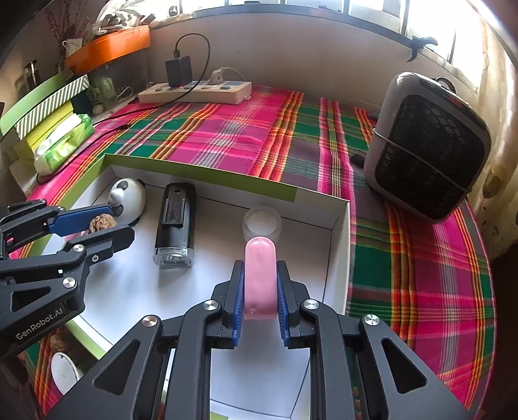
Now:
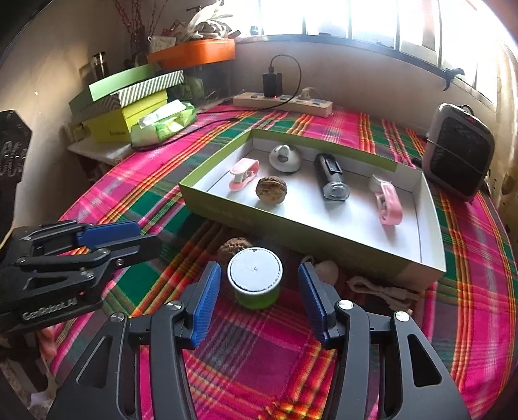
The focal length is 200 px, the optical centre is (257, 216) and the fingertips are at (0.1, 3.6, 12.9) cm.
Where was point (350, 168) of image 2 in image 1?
[224, 198]
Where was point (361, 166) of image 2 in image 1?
[239, 196]
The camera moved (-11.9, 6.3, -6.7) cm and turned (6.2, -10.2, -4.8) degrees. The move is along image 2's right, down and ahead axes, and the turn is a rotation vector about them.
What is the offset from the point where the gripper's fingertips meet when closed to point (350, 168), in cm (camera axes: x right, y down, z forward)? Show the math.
In image 1: (224, 198)
Lens distortion: too large to triangulate
Depth by eye ≈ 23.0 cm
Right of the camera ≈ 11.9 cm
Down from the camera ≈ -6.2 cm
From the fingertips = (right, down, depth) - fingertips = (11.9, -6.2, 23.0) - (0.1, 3.6, 12.9) = (11.8, -9.8, 10.1) cm
If I closed now, would that point be between the fingertips? no
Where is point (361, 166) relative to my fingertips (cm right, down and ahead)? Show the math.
In image 1: (239, 196)
Lens distortion: too large to triangulate
Depth by eye ≈ 22.2 cm
Right of the camera ≈ 13.1 cm
Down from the camera ≈ -6.3 cm
From the fingertips = (right, down, depth) - fingertips = (13.1, -6.3, 22.2) - (0.1, 3.6, 12.9) = (13.0, -9.9, 9.3) cm
If I closed now, would that point be between the fingertips? no
